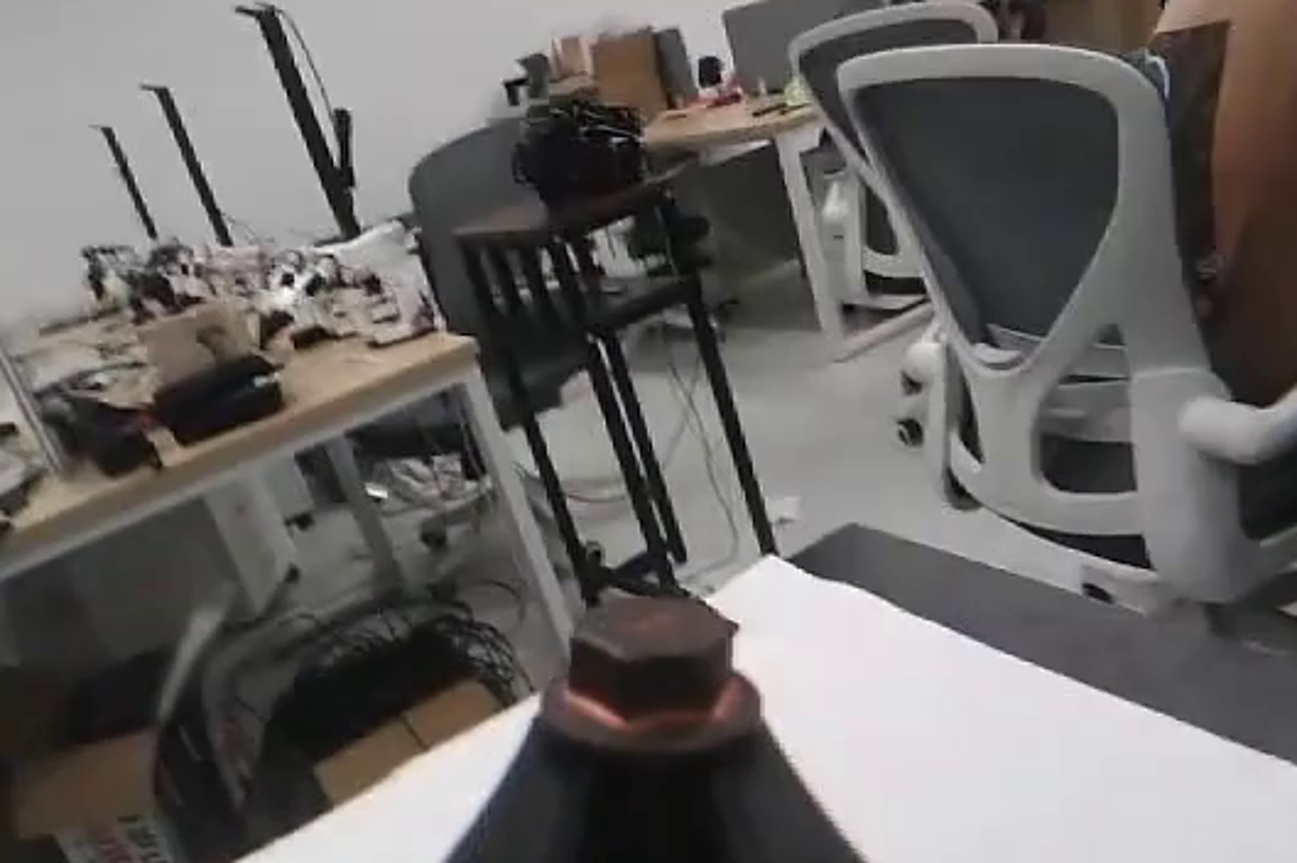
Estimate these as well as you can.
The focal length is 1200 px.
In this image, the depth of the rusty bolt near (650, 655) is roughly 0.10 metres.
